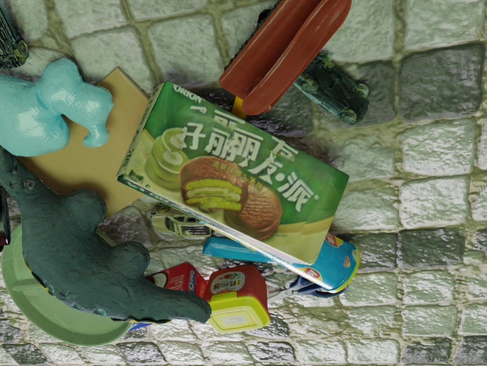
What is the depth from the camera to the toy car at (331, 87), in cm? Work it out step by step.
Edge pixels: (307, 66), (365, 115)
Real size parallel to the image plane: about 7.8 cm
Size in pixels = sqrt((365 - 307)^2 + (115 - 66)^2) = 76 px
Focal length: about 550 px
Depth = focal length * real size / size in pixels = 550 * 7.8 / 76 = 56.4 cm
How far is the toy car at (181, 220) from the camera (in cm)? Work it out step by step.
Edge pixels: (152, 208), (212, 235)
Real size parallel to the image plane: about 8.8 cm
Size in pixels = sqrt((212 - 152)^2 + (235 - 208)^2) = 66 px
Depth = focal length * real size / size in pixels = 550 * 8.8 / 66 = 73.3 cm
